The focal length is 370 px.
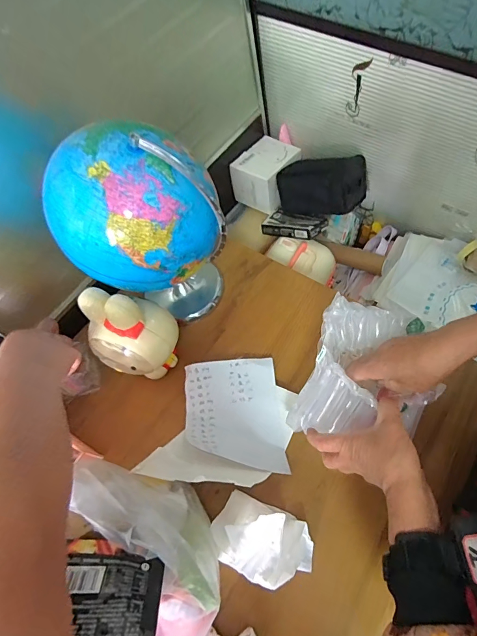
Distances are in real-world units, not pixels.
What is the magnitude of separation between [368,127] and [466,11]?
0.268m

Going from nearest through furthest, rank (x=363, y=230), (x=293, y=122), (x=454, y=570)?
1. (x=454, y=570)
2. (x=293, y=122)
3. (x=363, y=230)

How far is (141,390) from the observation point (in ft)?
2.240

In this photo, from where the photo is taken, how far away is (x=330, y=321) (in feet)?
1.580

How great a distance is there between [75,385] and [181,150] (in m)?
0.404

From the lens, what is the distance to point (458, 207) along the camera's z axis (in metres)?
0.792

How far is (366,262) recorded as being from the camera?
2.891ft

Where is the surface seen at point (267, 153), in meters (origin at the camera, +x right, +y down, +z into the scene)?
(0.083, -0.388, 0.921)

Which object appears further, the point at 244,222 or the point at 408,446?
the point at 244,222

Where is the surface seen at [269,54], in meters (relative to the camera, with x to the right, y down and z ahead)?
(0.078, -0.545, 0.816)

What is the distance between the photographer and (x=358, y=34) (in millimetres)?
677

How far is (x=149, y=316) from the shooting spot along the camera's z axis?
1.956 feet

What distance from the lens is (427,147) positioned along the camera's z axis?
75.3cm

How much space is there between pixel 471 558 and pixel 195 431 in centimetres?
40.0

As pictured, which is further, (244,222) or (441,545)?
(244,222)

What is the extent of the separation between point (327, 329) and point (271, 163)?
554mm

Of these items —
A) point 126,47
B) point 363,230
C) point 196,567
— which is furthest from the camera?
point 363,230

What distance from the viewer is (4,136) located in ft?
2.031

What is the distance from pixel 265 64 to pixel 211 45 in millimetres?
132

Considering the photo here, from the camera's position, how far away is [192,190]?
499 mm

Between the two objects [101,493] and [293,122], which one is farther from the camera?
[293,122]

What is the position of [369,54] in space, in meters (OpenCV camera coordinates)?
(0.251, -0.483, 0.689)

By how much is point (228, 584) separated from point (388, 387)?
345 mm
